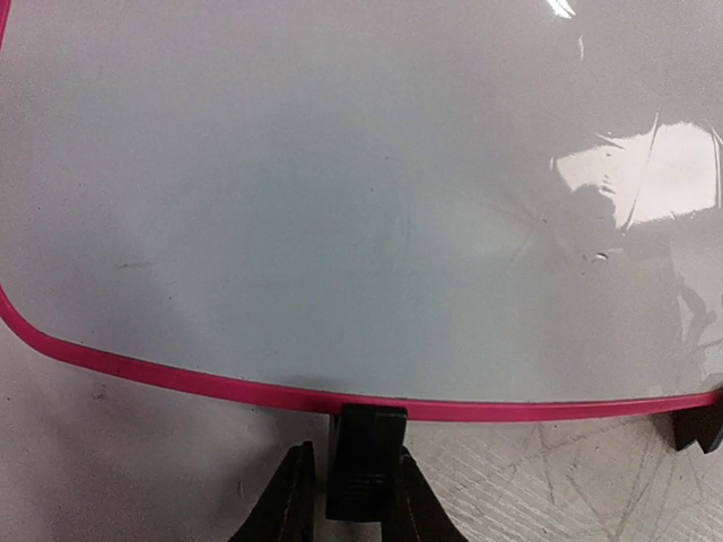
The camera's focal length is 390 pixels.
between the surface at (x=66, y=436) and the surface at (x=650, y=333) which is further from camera The surface at (x=650, y=333) is the farther one.
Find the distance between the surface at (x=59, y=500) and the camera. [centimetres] About 7.1 centimeters.
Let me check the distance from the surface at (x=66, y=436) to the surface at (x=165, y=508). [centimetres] approx 3.7 centimeters
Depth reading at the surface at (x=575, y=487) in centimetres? 10.3 centimeters.
